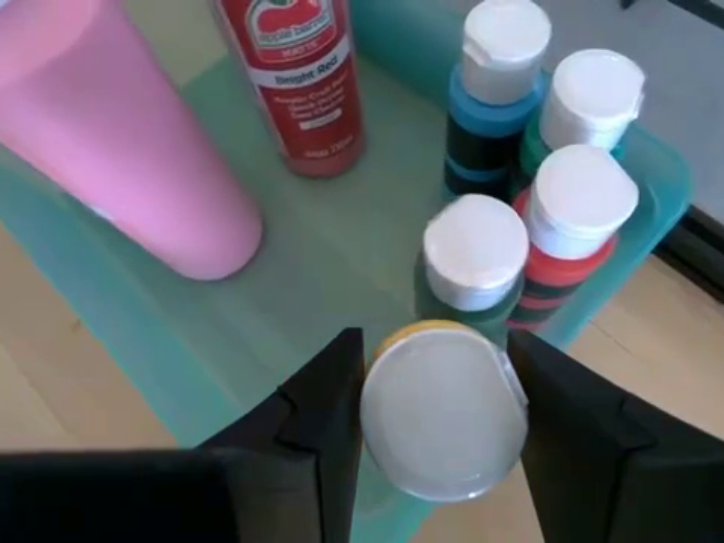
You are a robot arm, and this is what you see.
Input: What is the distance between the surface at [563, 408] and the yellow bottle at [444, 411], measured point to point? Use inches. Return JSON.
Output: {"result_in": 0.8}
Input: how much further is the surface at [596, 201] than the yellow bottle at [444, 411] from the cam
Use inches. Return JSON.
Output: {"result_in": 1.6}
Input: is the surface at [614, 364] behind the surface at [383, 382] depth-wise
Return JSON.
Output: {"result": true}
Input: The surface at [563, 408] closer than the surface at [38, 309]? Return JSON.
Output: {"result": true}
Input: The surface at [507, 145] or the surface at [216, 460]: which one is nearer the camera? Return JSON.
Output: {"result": "surface at [216, 460]"}
